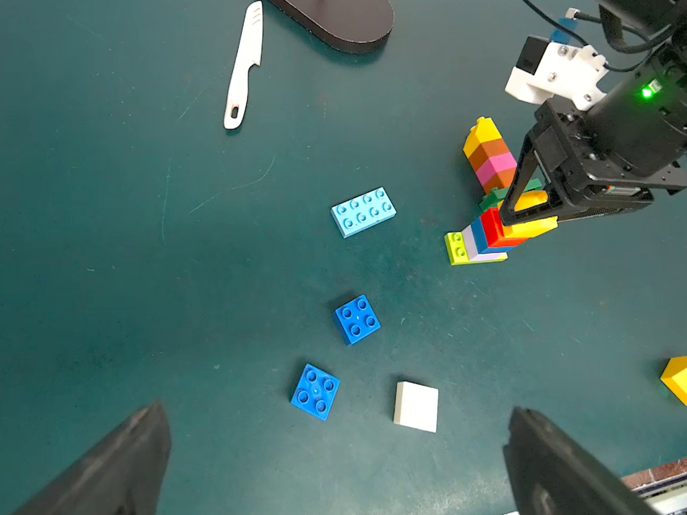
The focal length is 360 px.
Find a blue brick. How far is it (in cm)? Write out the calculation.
Pixel: (317, 385)
Edge pixels: (298, 384), (333, 400)
Size in pixels = sqrt((333 - 298)^2 + (400 - 384)^2) = 38 px
Real size: about 3.2 cm
Depth = focal length * real size / size in pixels = 360 * 3.2 / 38 = 30.3 cm
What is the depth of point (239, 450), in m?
0.287
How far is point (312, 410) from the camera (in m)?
0.297
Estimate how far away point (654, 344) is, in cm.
38.2
